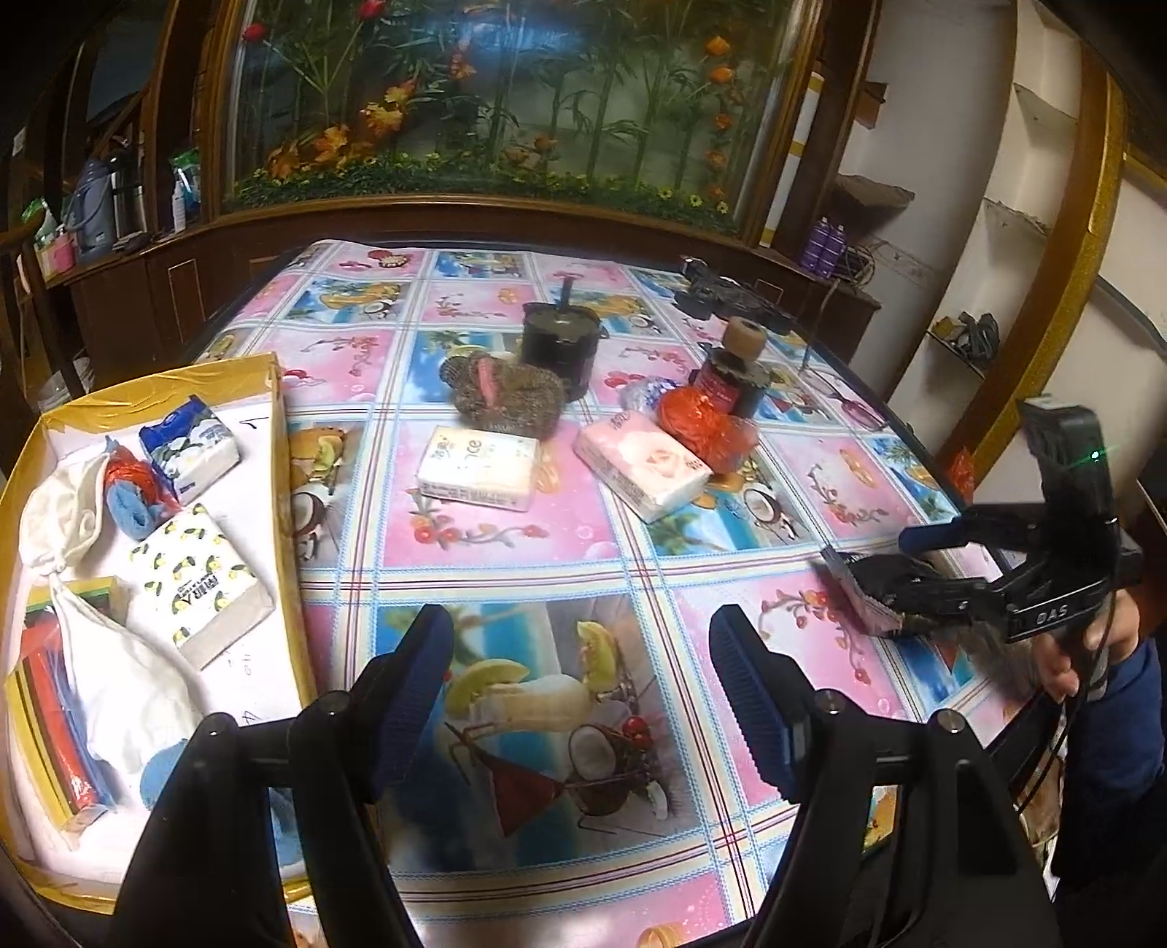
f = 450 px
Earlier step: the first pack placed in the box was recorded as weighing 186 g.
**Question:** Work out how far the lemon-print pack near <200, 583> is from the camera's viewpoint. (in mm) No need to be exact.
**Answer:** About 144 mm.

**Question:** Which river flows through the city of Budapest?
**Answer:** The Danube flows through the city of Budapest.

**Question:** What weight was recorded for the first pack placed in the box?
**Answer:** 186 g

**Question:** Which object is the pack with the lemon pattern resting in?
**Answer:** The pack with the lemon pattern is resting in the shallow box with yellow edges.

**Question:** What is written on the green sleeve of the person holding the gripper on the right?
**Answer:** The sleeve is blue, not green.

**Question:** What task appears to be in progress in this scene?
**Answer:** Sorting items from the table into a box.

